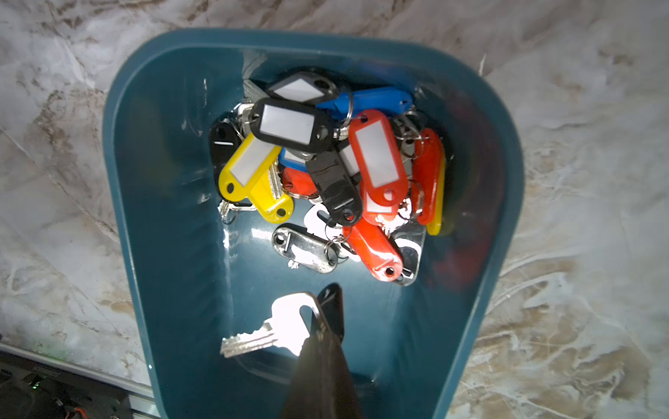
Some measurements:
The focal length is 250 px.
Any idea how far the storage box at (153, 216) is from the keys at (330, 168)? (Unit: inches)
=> 3.8 in
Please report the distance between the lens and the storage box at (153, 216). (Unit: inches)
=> 5.0 in
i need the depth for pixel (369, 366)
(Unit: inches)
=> 8.0 in
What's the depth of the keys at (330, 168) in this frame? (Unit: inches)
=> 5.7 in
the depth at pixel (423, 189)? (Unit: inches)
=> 5.3 in
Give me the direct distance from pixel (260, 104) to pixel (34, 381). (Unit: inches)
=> 15.8 in
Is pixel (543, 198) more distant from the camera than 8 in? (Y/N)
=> N
